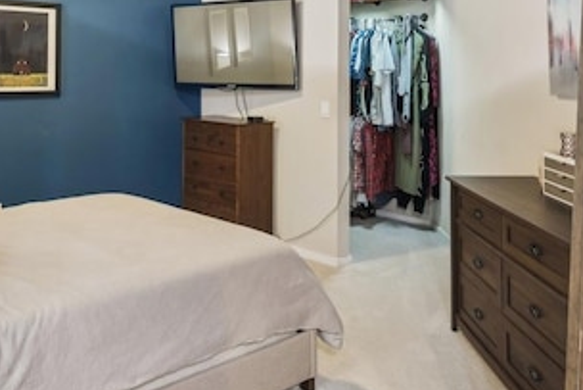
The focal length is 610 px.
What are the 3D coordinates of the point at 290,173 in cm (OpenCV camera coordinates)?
(-2, -18, 483)

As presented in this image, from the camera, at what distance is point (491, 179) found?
3.37 m

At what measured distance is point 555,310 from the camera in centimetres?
233

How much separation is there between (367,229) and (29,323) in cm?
422

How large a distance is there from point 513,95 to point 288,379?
244cm

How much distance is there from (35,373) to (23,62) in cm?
300

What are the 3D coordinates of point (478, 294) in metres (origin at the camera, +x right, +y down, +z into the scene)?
(0.91, 0.48, 3.17)

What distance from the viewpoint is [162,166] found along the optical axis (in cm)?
507

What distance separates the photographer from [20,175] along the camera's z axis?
166 inches

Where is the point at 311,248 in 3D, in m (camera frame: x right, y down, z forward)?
(0.14, 0.40, 4.76)

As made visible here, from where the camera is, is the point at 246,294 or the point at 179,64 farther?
the point at 179,64

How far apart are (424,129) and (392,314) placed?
85.4 inches

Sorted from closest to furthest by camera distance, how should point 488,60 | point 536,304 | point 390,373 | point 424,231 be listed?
point 536,304
point 390,373
point 488,60
point 424,231

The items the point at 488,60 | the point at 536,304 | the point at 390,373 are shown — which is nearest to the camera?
the point at 536,304

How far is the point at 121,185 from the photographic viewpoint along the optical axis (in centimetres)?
482

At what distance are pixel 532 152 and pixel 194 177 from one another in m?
2.58

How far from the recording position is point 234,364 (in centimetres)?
236

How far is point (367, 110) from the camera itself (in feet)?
17.7

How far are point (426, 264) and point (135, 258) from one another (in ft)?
9.55

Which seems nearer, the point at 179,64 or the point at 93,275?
the point at 93,275

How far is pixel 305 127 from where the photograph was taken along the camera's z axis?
467 cm

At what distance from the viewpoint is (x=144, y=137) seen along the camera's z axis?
4930mm

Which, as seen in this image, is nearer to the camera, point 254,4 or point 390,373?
point 390,373
